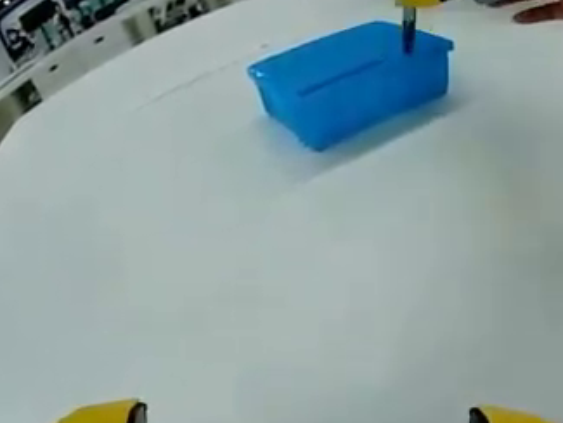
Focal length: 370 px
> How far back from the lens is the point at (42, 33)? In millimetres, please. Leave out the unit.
4039
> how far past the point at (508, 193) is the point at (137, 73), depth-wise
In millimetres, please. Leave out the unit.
459
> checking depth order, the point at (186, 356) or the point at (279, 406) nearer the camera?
point at (279, 406)
